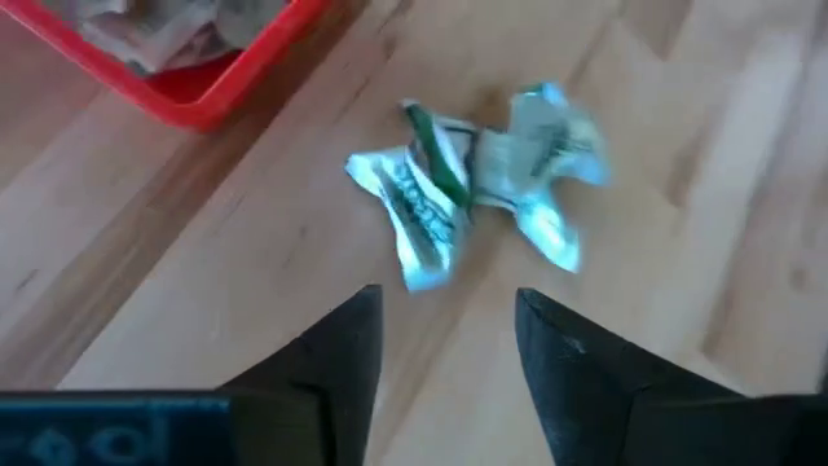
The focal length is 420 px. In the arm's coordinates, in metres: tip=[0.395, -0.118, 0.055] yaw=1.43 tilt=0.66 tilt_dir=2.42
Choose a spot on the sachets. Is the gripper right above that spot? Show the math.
Sachets: pixel (472, 181)
Spot straight below the gripper: (393, 312)
Error right in the picture: about 0.027 m
Error up in the picture: about 0.049 m
Picture right, in the arm's axes = (cos(yaw), sin(yaw)) = (cos(1.43), sin(1.43)) = (0.140, 0.990)
Picture up, in the arm's axes = (-sin(yaw), cos(yaw)) = (-0.990, 0.140)
Move = error right * picture right + error up * picture up = 0.027 * (0.140, 0.990) + 0.049 * (-0.990, 0.140) = (-0.045, 0.034) m
Target = tip + move = (0.395, -0.118) + (-0.045, 0.034) = (0.350, -0.084) m
Length of the move = sqrt((-0.045)^2 + 0.034^2) = 0.056 m
Lined up (within 0.02 m)? 0.056 >= 0.02, so no
